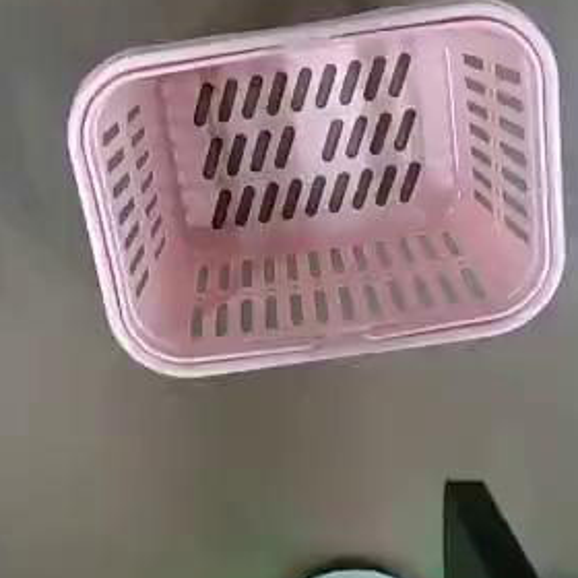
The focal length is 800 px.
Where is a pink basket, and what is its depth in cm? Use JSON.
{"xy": [331, 188], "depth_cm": 61.3}
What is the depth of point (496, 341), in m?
0.652
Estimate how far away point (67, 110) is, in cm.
59.9
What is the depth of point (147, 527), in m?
0.709
